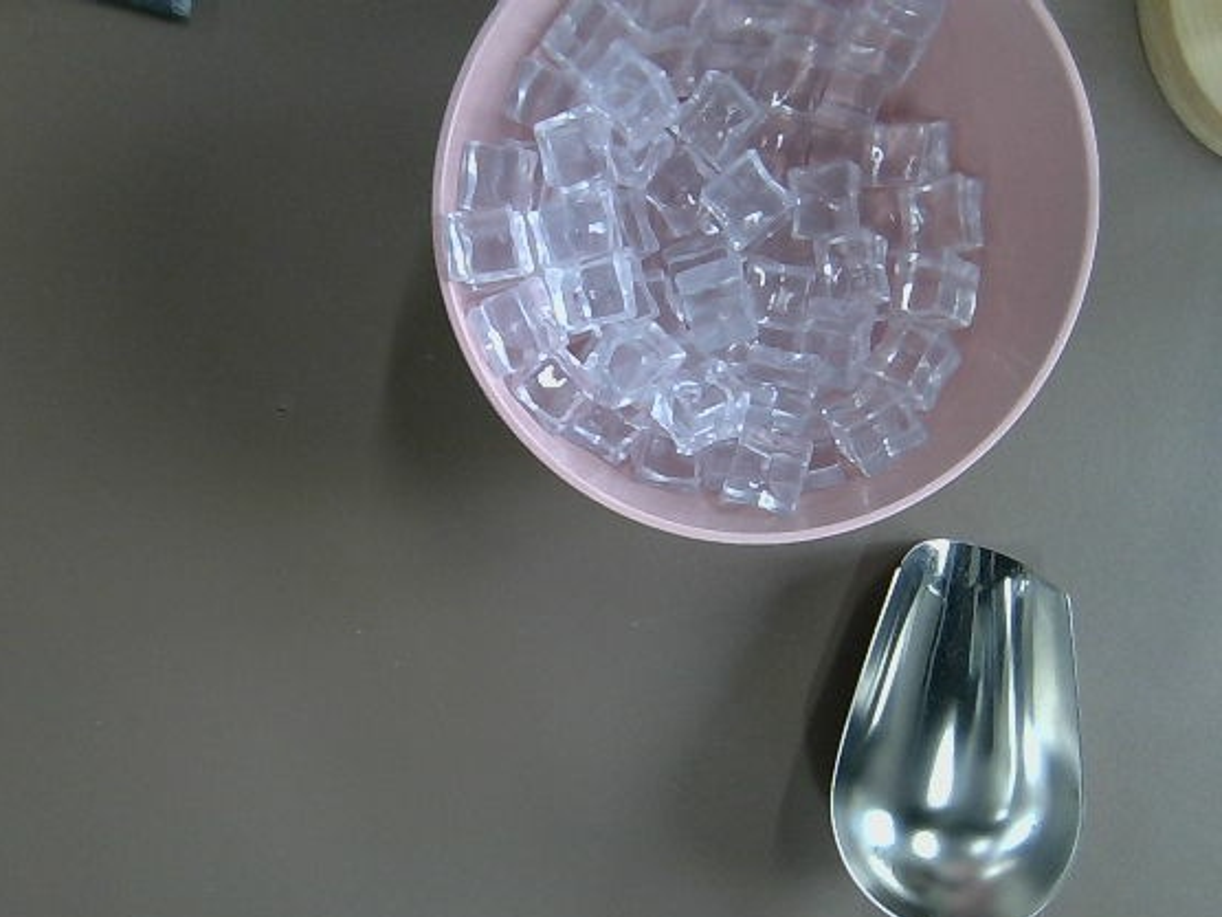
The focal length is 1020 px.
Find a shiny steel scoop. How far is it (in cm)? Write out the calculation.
Position in the image: (954, 781)
Edges: (831, 798), (1080, 798)
Apparent size = 1080 - 831 = 249 px
Real size ~ 9.7 cm
Depth = focal length * real size / apparent size = 1020 * 9.7 / 249 = 39.7 cm
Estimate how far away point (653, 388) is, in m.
0.339
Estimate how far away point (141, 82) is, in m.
0.390
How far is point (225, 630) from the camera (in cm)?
41.6
